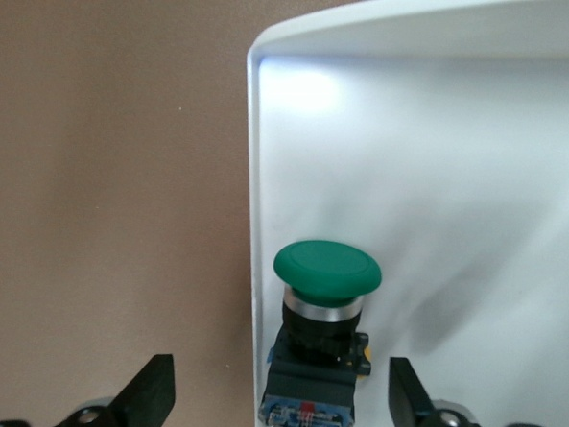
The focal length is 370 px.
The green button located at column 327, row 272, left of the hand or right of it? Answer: Right.
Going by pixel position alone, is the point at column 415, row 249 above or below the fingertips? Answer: Above.
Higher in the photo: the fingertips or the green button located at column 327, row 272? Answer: The green button located at column 327, row 272.
